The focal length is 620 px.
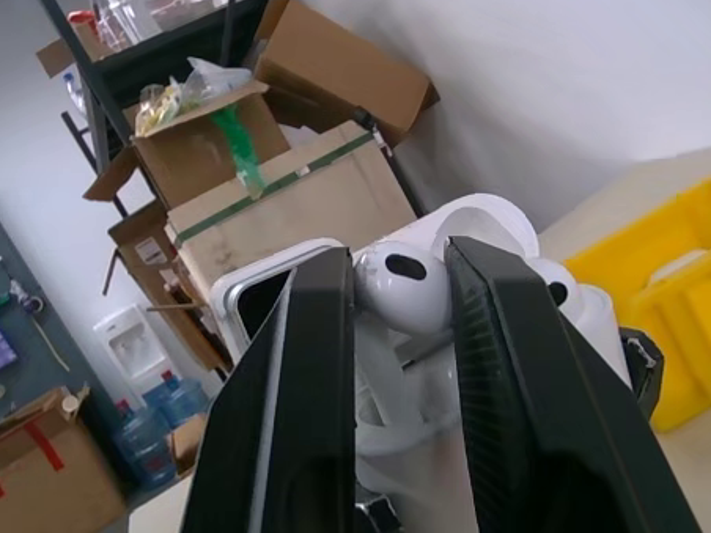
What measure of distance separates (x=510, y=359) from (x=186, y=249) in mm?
1033

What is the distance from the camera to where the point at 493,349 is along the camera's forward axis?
0.230 ft

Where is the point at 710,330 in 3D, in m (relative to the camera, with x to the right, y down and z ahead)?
(0.197, 0.036, 0.339)

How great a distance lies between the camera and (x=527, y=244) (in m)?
0.132

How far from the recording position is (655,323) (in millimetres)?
333

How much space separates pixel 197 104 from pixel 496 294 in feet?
3.385

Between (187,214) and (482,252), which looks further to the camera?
(187,214)

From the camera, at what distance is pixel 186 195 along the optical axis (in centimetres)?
106.4

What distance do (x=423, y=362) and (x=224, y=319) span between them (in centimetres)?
9.0

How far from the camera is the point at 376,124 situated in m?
1.176

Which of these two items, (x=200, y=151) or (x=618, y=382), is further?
(x=200, y=151)

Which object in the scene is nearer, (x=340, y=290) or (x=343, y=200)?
(x=340, y=290)

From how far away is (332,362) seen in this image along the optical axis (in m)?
0.066

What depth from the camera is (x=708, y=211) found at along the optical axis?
45.8cm

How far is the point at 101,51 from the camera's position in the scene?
4.820 ft

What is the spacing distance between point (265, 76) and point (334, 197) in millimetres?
267

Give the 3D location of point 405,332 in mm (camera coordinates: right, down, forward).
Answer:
(7, 10, 92)
